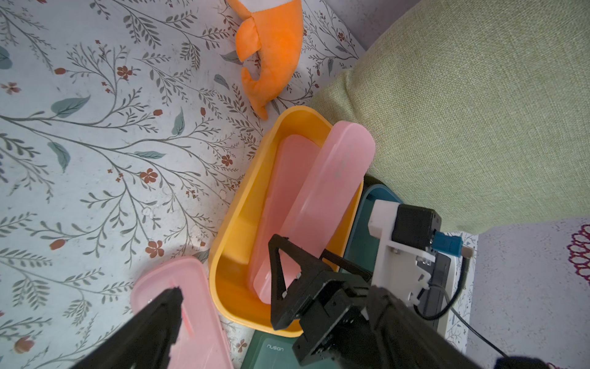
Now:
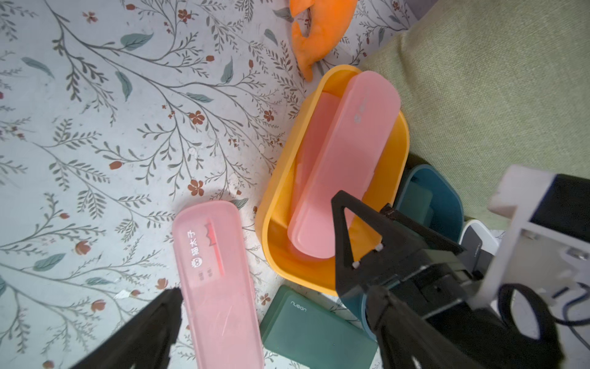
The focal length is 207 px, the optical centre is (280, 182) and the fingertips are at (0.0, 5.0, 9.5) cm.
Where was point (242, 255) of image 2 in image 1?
[211, 308]
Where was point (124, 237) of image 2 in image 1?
[75, 320]
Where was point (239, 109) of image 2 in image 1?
[195, 159]
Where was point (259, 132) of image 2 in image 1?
[218, 179]
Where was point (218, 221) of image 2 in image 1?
[182, 280]
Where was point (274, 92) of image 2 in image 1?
[231, 136]
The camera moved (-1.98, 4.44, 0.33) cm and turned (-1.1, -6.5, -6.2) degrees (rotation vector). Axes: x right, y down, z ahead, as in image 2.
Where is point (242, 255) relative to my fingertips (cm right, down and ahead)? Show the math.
In image 1: (211, 308)
Lens distortion: small
With the camera's turn undone = (211, 308) rotated by (1.1, 6.5, 6.2) degrees = (225, 292)
Disparity in y = 292 - 255 = 37 px
Pixels from centre = 292 - 182 = 110 px
Depth = (focal length * move down - pixels from centre * move ahead) / disparity = (207 * 4.44 - 110 * 0.33) / 37 = (919.08 - 36.3) / 37 = 882.78 / 37 = 23.9 cm
Right of the camera: about -4.4 cm
Down from the camera: about 7.9 cm
Offset = (right, down, depth) - fingertips = (-4.4, 7.9, 23.9) - (0.0, 5.0, 9.5) = (-4.4, 2.9, 14.4) cm
Between the fingers? no
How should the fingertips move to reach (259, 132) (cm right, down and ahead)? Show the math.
In image 1: (218, 179)
Lens distortion: small, but non-square pixels can throw off triangulation
Depth: about 26.6 cm
Right of the camera: about -2.7 cm
Down from the camera: about -6.0 cm
Offset = (right, down, depth) - fingertips = (-2.7, -6.0, 26.6) - (0.0, 5.0, 9.5) = (-2.7, -11.0, 17.1) cm
Between the fingers? no
